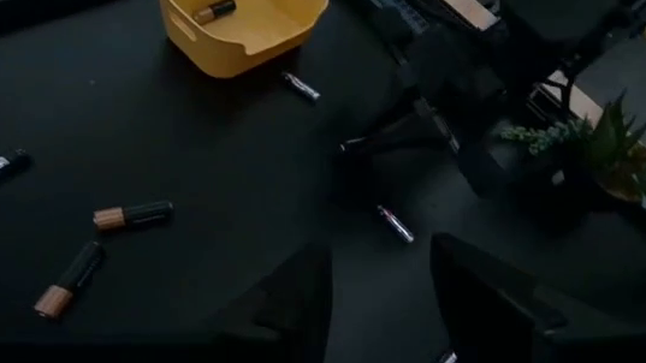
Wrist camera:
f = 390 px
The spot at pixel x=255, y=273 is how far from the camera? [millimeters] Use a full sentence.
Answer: In camera coordinates, the spot at pixel x=255, y=273 has a depth of 303 mm.
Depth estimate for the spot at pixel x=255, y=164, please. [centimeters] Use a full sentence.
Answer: The distance from the camera to the spot at pixel x=255, y=164 is 35 cm.
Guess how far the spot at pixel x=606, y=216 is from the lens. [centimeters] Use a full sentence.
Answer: The estimated depth of the spot at pixel x=606, y=216 from the camera is 48 cm.
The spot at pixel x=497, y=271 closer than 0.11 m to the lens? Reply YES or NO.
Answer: YES.
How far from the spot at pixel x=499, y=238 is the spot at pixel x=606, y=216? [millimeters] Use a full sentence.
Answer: A string stretched from the spot at pixel x=606, y=216 to the spot at pixel x=499, y=238 would measure 197 mm.
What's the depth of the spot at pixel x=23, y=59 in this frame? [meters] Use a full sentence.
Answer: Looking through the camera, the spot at pixel x=23, y=59 is about 0.33 m away.
